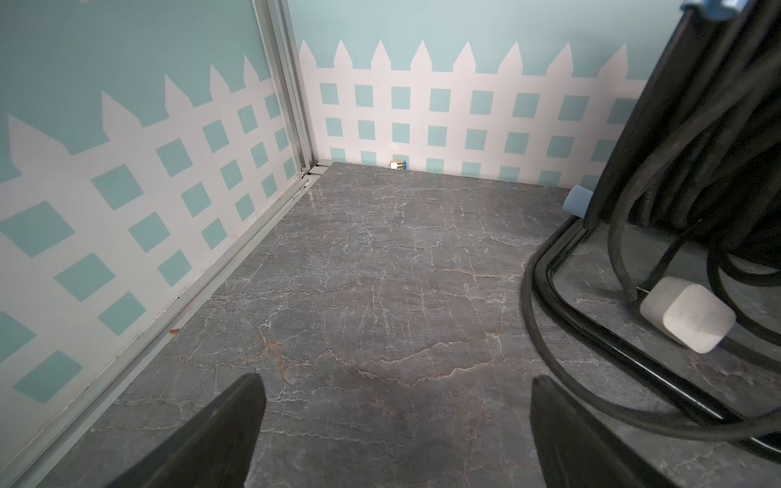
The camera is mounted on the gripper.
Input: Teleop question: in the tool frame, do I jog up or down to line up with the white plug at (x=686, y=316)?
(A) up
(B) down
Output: (B) down
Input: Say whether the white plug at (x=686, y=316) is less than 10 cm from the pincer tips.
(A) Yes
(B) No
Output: (B) No
